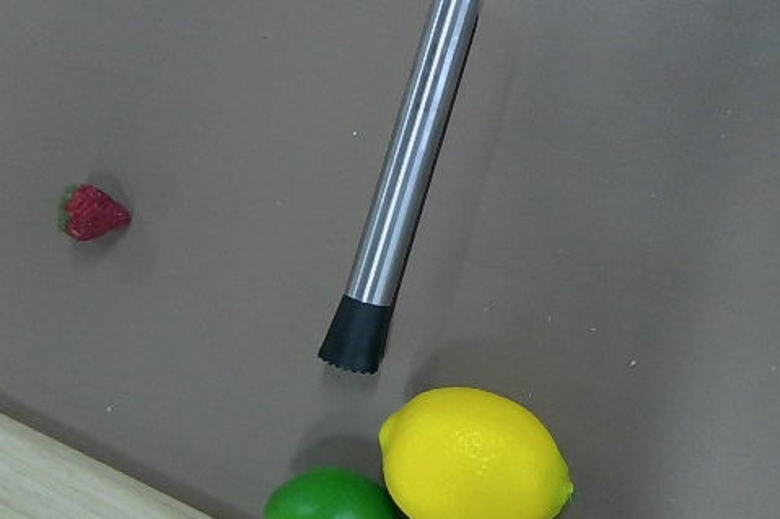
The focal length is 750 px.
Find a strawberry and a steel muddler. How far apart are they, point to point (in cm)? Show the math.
Strawberry: pixel (92, 213), depth ≈ 42.5 cm
Steel muddler: pixel (407, 174), depth ≈ 38.5 cm
Gap in the image plane ≈ 18.2 cm
Depth gap = 42.5 - 38.5 = 4.0 cm
Distance = sqrt(gap in the image plane^2 + depth gap^2) = sqrt(18.2^2 + 4.0^2) = 18.6 cm
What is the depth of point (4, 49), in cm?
47.7
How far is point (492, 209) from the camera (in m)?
0.39
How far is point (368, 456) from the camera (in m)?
0.40
